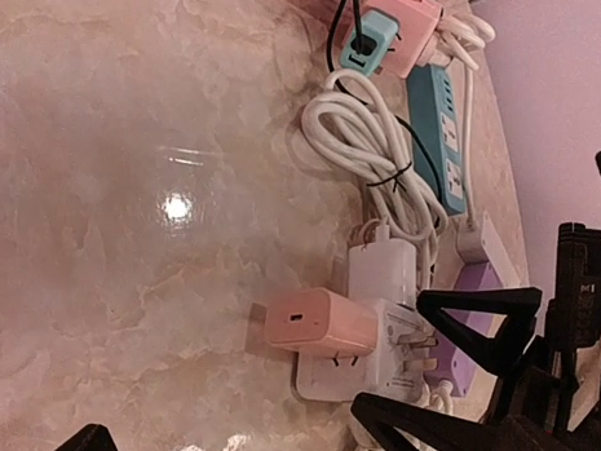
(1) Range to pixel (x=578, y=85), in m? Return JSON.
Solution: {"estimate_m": 0.695}
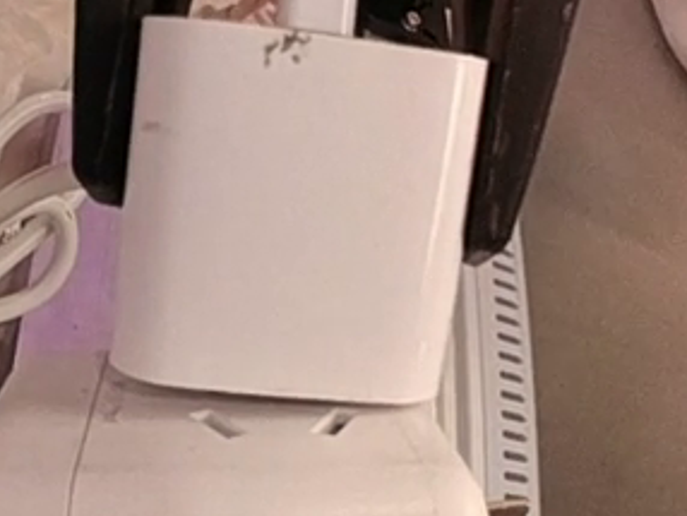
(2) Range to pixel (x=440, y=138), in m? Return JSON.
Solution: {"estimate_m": 0.094}
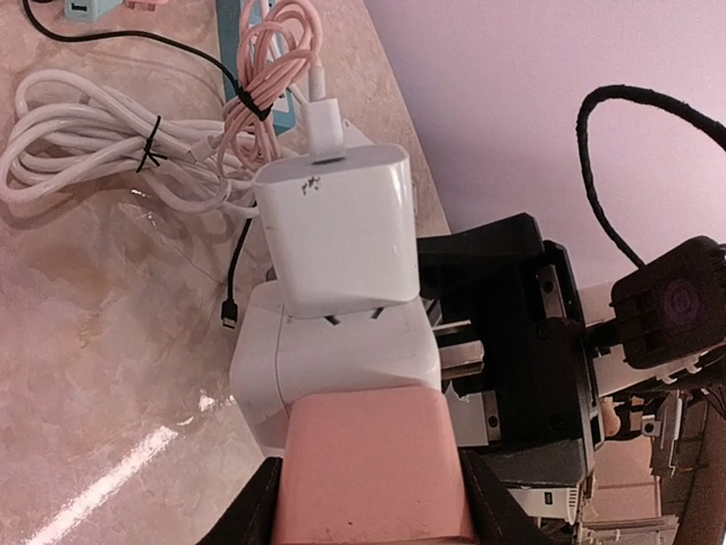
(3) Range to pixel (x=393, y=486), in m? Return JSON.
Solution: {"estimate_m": 0.073}
